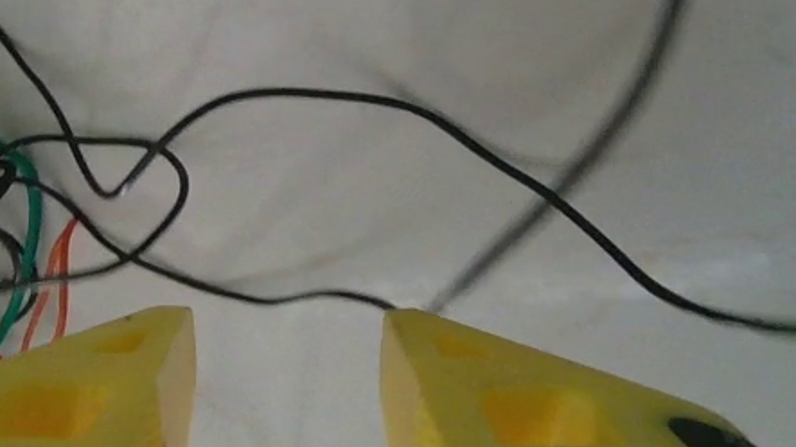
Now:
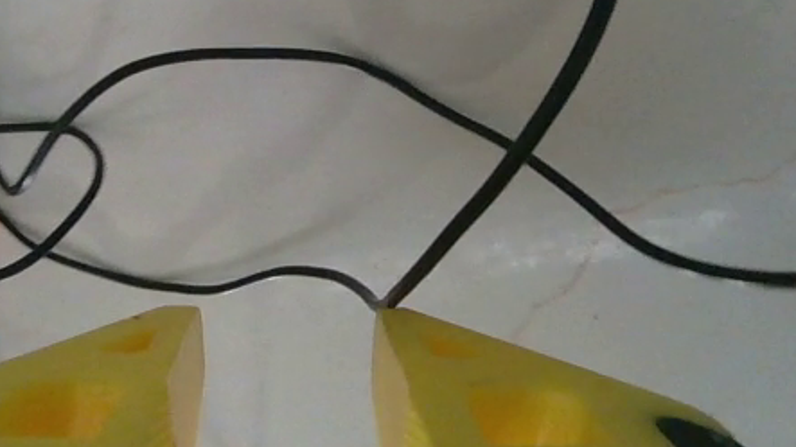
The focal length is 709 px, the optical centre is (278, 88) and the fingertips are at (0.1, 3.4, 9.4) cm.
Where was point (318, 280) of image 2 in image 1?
[365, 298]
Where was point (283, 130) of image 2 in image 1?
[344, 162]
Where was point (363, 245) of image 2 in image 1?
[408, 270]
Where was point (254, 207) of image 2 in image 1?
[313, 228]
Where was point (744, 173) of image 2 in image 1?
[751, 233]
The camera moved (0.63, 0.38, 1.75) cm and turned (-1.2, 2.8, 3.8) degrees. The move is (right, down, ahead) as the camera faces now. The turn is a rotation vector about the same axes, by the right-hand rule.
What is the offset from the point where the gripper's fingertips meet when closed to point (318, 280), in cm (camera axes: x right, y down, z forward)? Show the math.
Same point in image 1: (365, 298)
Lens distortion: small
Corrected for the turn = (365, 298) rotated by (1.2, -2.8, -3.8) degrees = (343, 276)
Disparity in x = 343 - 318 = 25 px
Pixels from centre = 343 - 278 = 65 px
Depth = (focal length * move right - pixels from centre * move ahead) / disparity = (709 * 0.63 - 65 * 1.75) / 25 = (446.67 - 113.75) / 25 = 332.92 / 25 = 13.3 cm
Right of the camera = (x - centre x) * depth / focal length = (318 - 278) * 13.3 / 709 = 0.8 cm
Down from the camera = (y - centre y) * depth / focal length = (280 - 88) * 13.3 / 709 = 3.6 cm
Offset = (right, down, depth) - fingertips = (0.8, 3.6, 13.3) - (0.1, 3.4, 9.4) = (0.7, 0.2, 3.9) cm
Between the fingers? no
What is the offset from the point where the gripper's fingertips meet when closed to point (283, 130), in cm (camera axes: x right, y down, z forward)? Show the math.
Same point in image 1: (344, 162)
Lens distortion: small
Corrected for the turn = (344, 162) rotated by (1.2, -2.8, -3.8) degrees = (313, 143)
Disparity in x = 313 - 283 = 30 px
Pixels from centre = 313 - 278 = 35 px
Depth = (focal length * move right - pixels from centre * move ahead) / disparity = (709 * 0.63 - 35 * 1.75) / 30 = (446.67 - 61.25) / 30 = 385.42 / 30 = 12.8 cm
Right of the camera = (x - centre x) * depth / focal length = (283 - 278) * 12.8 / 709 = 0.1 cm
Down from the camera = (y - centre y) * depth / focal length = (130 - 88) * 12.8 / 709 = 0.8 cm
Offset = (right, down, depth) - fingertips = (0.1, 0.8, 12.8) - (0.1, 3.4, 9.4) = (0.0, -2.6, 3.4) cm
Between the fingers? no
